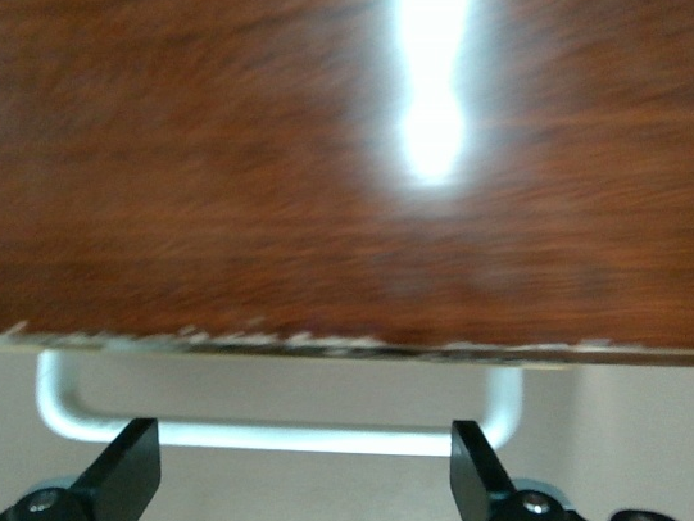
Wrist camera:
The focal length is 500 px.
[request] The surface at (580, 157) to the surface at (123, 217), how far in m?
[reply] Approximately 0.115 m
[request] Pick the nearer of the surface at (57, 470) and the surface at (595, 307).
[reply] The surface at (595, 307)
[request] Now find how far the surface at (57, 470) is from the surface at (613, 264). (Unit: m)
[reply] Approximately 0.347 m
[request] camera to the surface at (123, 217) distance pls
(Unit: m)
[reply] Approximately 0.124 m
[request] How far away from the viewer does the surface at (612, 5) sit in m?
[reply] Approximately 0.130 m
